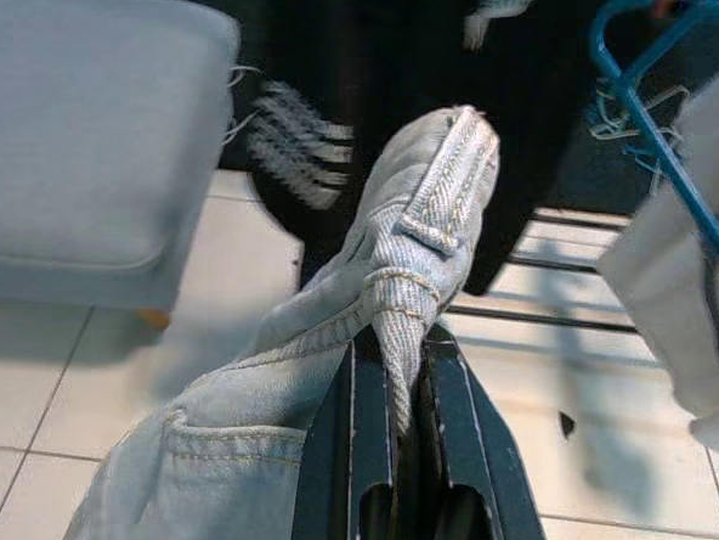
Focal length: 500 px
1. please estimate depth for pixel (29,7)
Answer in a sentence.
The depth is 788 mm.
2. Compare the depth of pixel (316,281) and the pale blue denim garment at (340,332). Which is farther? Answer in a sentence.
It would be pixel (316,281).
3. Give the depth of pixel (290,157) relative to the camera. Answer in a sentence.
The camera is 409 mm from pixel (290,157).
